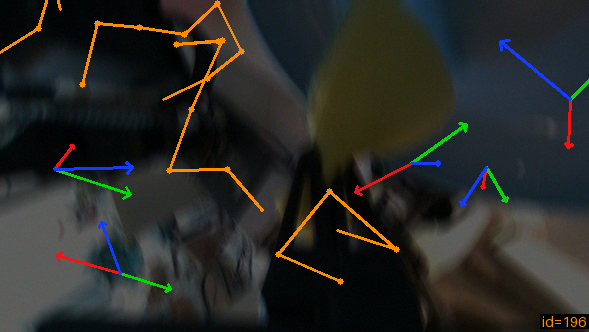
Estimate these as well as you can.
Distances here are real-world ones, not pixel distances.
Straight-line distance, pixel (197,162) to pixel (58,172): 203 mm.
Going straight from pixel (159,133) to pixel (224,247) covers 1937 mm.
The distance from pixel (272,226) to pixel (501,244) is 1071 mm.
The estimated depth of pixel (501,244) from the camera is 1113 mm.
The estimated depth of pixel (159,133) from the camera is 417 mm.
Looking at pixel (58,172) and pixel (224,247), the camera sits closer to pixel (58,172).
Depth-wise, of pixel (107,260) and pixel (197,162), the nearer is pixel (197,162).
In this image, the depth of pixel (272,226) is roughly 454 mm.
